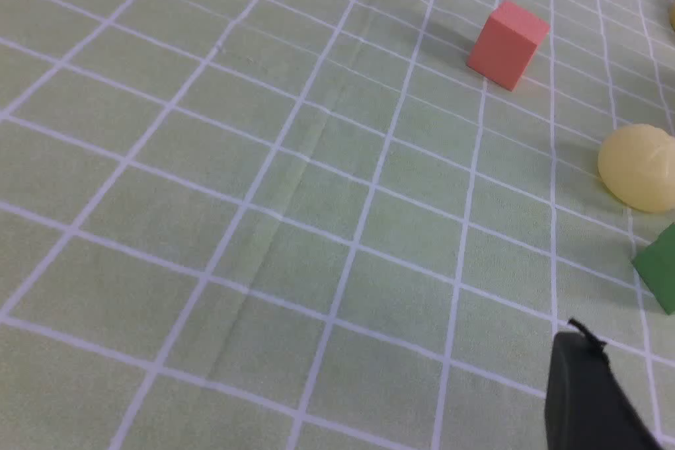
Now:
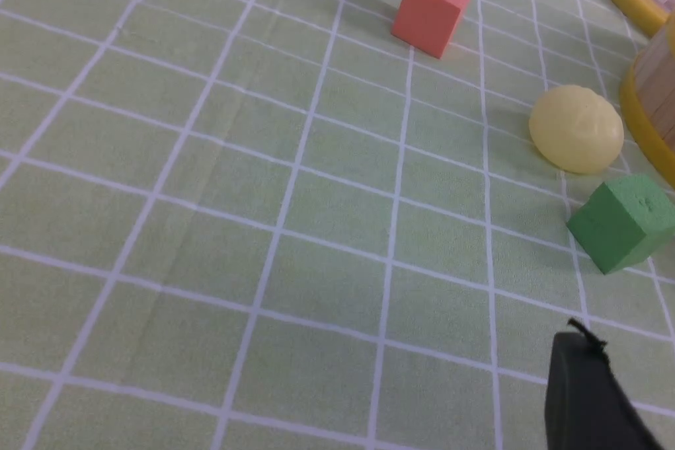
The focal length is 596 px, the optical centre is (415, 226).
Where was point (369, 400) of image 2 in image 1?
[433, 417]
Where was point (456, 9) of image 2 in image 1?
[532, 45]
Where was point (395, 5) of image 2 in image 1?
[472, 38]
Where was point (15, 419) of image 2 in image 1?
[113, 402]
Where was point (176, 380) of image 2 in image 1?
[257, 379]
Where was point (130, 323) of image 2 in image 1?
[219, 321]
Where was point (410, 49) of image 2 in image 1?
[483, 80]
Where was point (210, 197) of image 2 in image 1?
[294, 210]
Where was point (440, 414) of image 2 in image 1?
[501, 438]
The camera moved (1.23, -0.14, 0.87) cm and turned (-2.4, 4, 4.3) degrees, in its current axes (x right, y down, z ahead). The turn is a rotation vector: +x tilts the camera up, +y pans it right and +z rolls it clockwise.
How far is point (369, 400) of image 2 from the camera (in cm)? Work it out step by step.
Same point in image 1: (433, 417)
Lens distortion: small
Corrected for the turn = (433, 417) rotated by (2.4, -4, -4.3) degrees = (405, 389)
Disparity in x = 405 - 369 = 36 px
Pixels from centre = 405 - 415 = -10 px
Depth = (focal length * move right - pixels from centre * move ahead) / disparity = (596 * 1.23 - (-10) * 0.87) / 36 = (733.08 - (-8.7)) / 36 = 741.78 / 36 = 20.6 cm
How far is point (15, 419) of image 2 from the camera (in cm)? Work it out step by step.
Same point in image 1: (113, 402)
Lens distortion: small
Corrected for the turn = (113, 402) rotated by (2.4, -4, -4.3) degrees = (77, 405)
Disparity in x = 77 - 15 = 62 px
Pixels from centre = 77 - 415 = -338 px
Depth = (focal length * move right - pixels from centre * move ahead) / disparity = (596 * 1.23 - (-338) * 0.87) / 62 = (733.08 - (-294.06)) / 62 = 1027.14 / 62 = 16.6 cm
